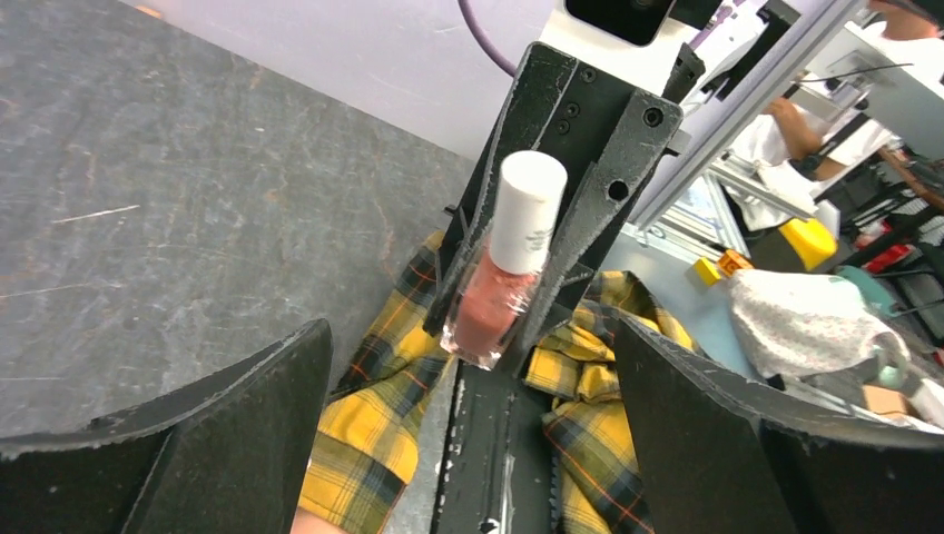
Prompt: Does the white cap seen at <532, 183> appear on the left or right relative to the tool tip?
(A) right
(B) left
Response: A

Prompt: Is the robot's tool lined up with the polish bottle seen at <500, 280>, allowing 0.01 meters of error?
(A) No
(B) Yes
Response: A

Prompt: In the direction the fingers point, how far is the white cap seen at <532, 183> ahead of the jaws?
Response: 8 millimeters

